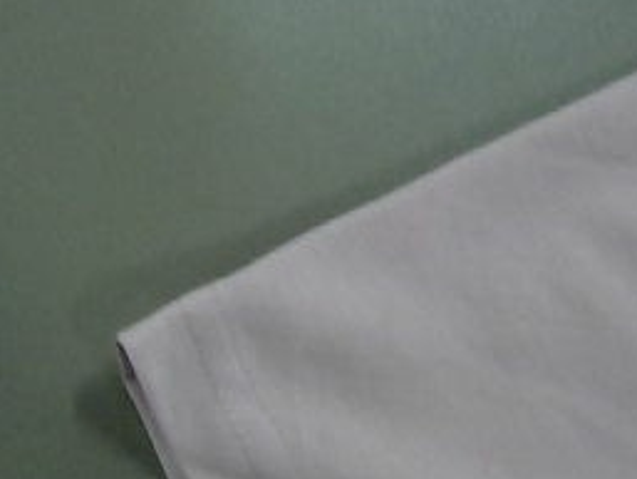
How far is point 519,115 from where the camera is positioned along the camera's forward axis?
23.4 centimetres

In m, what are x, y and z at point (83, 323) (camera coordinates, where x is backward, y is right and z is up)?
(-0.206, -0.042, -0.015)

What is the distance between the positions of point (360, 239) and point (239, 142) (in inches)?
1.17

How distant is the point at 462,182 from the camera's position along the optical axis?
22.9 cm

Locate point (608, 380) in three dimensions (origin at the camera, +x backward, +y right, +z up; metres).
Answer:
(-0.227, 0.056, -0.027)

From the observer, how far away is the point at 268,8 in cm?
22.7

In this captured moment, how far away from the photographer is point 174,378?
20.7 centimetres

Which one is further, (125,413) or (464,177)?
(464,177)

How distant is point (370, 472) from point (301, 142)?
6.3 cm

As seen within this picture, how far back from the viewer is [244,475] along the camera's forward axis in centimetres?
20.7

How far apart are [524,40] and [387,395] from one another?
0.259 ft

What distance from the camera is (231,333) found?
0.692ft

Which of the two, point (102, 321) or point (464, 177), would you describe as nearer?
point (102, 321)

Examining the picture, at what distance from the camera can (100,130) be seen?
21.4 cm

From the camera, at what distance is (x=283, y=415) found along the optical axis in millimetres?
210

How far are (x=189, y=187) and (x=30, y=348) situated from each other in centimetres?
4.2

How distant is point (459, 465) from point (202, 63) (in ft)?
0.296

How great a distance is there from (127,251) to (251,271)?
23 mm

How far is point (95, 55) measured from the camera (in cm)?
21.7

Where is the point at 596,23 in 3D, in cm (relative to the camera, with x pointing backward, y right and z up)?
(-24.3, 5.8, 4.5)
